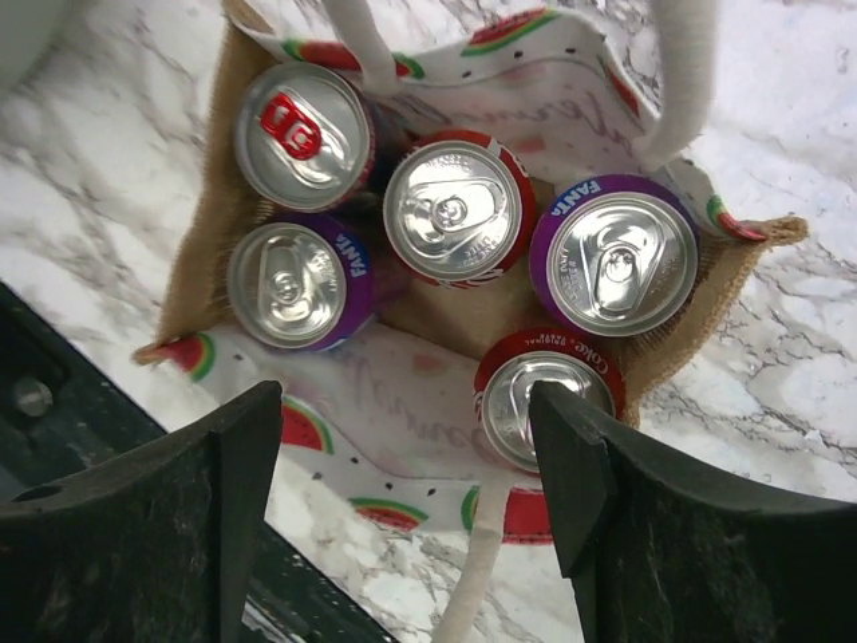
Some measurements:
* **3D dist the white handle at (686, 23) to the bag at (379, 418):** 203 mm.
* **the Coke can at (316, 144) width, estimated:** 59 mm.
